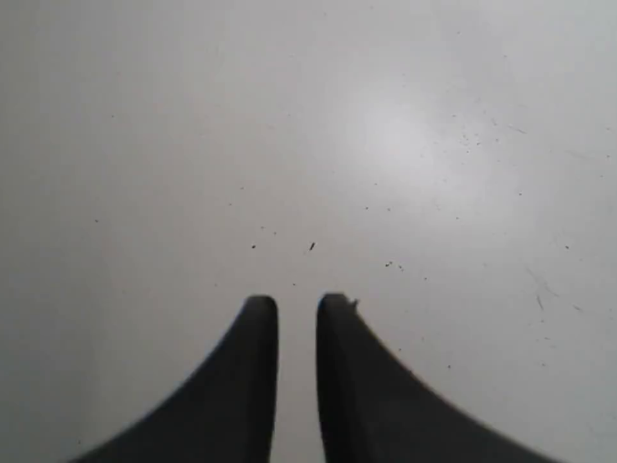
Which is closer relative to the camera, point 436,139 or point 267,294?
point 267,294

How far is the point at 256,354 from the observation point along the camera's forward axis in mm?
91

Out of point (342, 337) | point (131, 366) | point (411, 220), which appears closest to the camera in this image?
point (342, 337)

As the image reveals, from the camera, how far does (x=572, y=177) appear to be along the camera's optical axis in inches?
12.16

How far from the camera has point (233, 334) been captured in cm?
9.9

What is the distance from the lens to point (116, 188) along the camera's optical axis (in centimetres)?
28.5

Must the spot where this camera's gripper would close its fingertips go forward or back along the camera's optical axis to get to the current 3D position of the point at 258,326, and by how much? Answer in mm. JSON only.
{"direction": "back", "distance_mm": 22}

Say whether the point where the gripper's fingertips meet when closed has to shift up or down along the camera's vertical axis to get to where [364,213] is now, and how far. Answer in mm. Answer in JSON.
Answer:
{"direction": "up", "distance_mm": 32}

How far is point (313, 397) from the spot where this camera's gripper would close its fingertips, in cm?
15.0

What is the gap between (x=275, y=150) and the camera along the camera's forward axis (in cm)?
29.8

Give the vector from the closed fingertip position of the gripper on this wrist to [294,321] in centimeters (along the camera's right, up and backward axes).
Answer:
(-0.4, -2.0, -15.0)

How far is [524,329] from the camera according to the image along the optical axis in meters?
0.282

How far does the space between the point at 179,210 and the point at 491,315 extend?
0.521 ft

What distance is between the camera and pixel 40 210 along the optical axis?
0.915ft

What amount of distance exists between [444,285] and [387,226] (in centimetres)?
3.9

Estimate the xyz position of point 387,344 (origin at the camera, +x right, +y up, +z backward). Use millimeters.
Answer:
(36, -52, -274)

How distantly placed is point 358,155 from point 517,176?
0.084m

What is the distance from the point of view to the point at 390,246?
0.946ft

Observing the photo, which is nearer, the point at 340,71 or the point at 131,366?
the point at 131,366

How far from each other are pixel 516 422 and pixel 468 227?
91mm

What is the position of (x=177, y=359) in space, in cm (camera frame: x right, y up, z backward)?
(-5.9, -5.7, -26.3)

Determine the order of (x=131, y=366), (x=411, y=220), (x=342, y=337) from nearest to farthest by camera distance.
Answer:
(x=342, y=337)
(x=131, y=366)
(x=411, y=220)

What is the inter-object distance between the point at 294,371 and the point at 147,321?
0.233 feet

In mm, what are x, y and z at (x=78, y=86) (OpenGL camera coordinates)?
(-122, 77, -301)

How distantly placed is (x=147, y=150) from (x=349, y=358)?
229mm

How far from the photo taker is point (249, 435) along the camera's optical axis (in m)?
0.069
